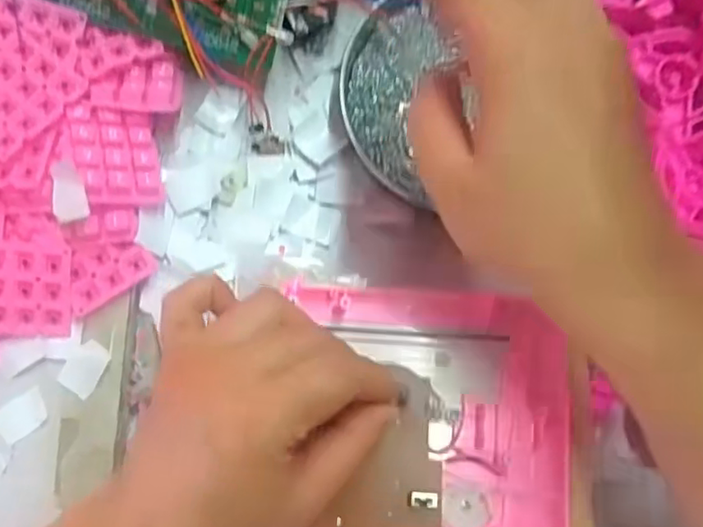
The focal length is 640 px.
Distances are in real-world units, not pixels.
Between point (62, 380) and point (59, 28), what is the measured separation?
190mm

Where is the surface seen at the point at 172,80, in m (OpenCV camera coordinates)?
(-0.099, -0.099, 0.351)

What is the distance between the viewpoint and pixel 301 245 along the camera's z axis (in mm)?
352

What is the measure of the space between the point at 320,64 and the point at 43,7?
153 millimetres

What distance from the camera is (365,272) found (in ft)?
1.154

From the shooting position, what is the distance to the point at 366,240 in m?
0.354

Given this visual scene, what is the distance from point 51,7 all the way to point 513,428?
322 millimetres

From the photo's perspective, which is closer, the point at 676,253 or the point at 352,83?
the point at 676,253

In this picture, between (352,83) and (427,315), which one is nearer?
(427,315)

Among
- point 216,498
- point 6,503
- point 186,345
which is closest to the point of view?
point 216,498

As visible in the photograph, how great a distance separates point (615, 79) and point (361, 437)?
151 mm

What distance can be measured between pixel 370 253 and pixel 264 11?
0.443 feet

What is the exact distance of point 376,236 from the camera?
1.159 ft

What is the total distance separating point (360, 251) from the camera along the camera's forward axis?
13.93 inches

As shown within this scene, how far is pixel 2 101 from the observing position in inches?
12.54

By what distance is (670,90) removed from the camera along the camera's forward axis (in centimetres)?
35.4

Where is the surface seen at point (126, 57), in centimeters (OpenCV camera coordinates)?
(-12.2, -10.9, 34.2)

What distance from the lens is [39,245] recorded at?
12.15 inches

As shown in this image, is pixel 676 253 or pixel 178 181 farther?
pixel 178 181

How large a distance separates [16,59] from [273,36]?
0.441 feet

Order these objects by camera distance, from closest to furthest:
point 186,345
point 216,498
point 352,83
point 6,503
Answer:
point 216,498 < point 186,345 < point 6,503 < point 352,83

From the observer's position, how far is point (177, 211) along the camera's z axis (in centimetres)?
34.7

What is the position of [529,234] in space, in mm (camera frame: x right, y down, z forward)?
(55, -8, 217)
